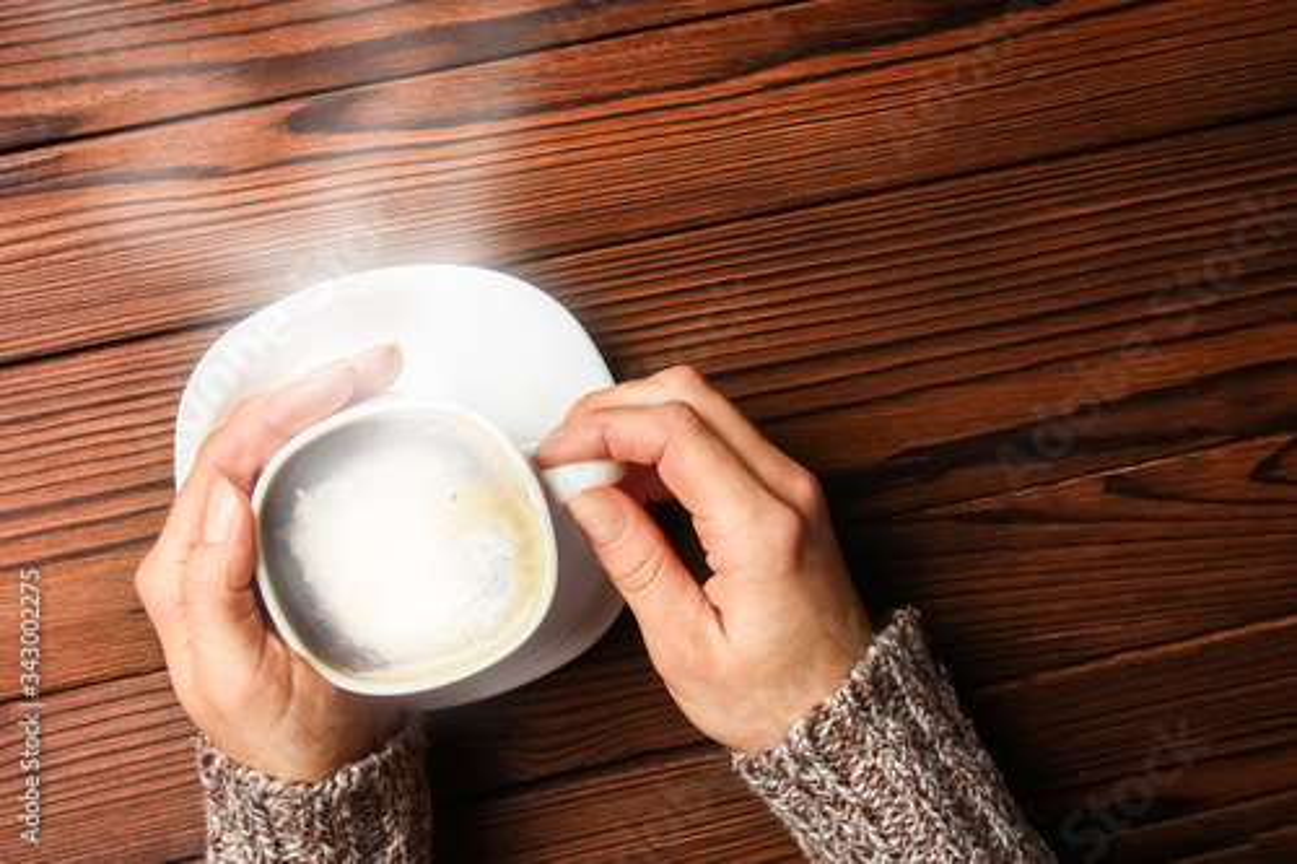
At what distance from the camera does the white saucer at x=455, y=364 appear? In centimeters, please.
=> approx. 58.6cm
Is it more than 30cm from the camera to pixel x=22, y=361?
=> yes
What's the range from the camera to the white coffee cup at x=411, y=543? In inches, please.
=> approx. 20.3in
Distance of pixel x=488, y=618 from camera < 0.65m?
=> yes
